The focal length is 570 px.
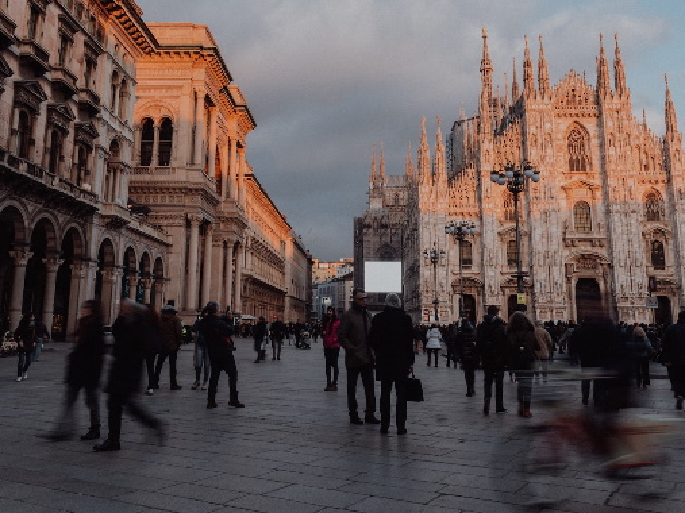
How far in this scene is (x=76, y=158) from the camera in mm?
25909

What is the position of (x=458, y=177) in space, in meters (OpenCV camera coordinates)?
(11.01, -7.52, 54.11)

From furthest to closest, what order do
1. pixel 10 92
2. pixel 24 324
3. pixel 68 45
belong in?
pixel 68 45, pixel 10 92, pixel 24 324

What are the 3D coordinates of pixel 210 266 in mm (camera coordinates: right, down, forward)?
(-9322, 713, 39492)

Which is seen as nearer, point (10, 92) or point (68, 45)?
point (10, 92)

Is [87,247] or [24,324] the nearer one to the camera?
[24,324]

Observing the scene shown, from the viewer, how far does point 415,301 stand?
57584 millimetres

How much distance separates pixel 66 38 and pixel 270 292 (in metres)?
48.2

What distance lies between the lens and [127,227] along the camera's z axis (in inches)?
1211

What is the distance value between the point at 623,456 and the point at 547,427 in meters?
0.57

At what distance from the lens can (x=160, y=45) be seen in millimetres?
36705

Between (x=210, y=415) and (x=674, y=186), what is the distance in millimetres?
54538

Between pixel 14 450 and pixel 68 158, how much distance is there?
22457 millimetres

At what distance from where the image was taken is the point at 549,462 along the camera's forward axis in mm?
4540

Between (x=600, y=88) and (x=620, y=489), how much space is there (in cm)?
5765

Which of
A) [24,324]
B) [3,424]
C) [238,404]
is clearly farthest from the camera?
[24,324]

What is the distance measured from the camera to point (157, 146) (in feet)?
122

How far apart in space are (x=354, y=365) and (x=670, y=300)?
171 ft

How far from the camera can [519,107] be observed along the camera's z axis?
56.0m

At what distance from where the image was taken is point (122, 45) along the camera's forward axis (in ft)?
101

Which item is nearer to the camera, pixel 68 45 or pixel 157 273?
pixel 68 45

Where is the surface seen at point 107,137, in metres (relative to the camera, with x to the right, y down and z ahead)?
(-12.17, -6.18, 28.93)

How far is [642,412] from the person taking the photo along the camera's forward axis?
461 centimetres
